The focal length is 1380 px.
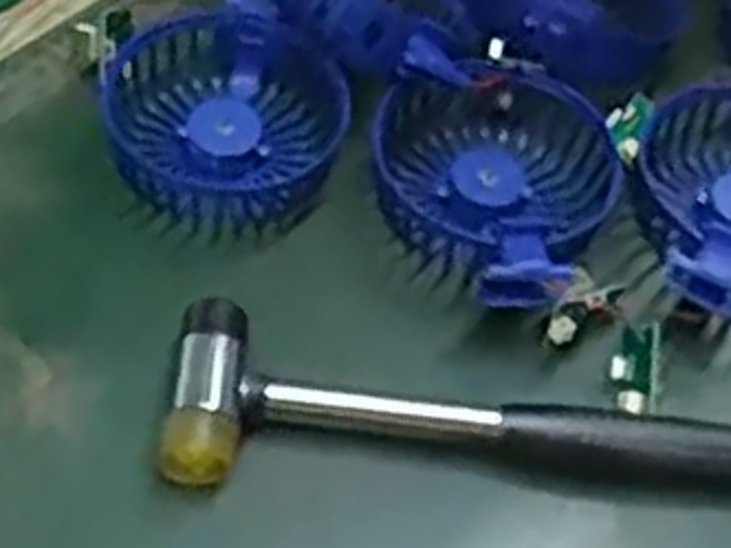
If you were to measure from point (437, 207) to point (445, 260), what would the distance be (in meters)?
0.029

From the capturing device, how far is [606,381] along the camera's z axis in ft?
1.571

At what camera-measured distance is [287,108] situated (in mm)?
538

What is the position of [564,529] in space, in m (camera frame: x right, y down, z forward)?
(0.063, 0.081, 0.451)

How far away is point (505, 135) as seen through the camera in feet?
1.783

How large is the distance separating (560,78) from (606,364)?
0.391 feet

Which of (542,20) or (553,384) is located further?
(542,20)

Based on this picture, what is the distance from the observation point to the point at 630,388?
18.68 inches

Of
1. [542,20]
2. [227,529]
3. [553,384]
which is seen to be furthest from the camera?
[542,20]

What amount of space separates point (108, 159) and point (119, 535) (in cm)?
15.0

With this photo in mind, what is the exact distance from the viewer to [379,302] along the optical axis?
490 mm

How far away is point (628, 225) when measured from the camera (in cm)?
52.9

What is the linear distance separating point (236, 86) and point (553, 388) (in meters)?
0.173

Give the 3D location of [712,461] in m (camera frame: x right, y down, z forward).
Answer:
(0.110, 0.059, 0.453)

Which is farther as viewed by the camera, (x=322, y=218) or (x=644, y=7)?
(x=644, y=7)

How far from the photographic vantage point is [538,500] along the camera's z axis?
1.494ft

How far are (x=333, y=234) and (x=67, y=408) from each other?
123mm

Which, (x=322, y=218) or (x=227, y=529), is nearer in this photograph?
(x=227, y=529)

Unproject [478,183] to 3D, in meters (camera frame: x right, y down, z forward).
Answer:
(0.042, -0.034, 0.514)

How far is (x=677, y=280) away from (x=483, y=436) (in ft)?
0.305

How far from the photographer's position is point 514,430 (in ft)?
1.478

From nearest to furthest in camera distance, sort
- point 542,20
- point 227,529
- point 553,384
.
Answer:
1. point 227,529
2. point 553,384
3. point 542,20

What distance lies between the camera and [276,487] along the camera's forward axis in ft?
1.447
